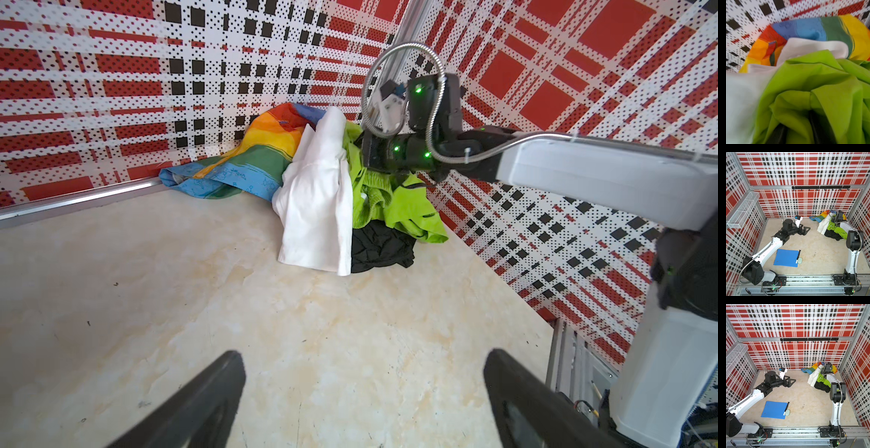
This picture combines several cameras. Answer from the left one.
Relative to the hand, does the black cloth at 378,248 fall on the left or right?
right
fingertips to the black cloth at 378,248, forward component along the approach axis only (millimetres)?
369
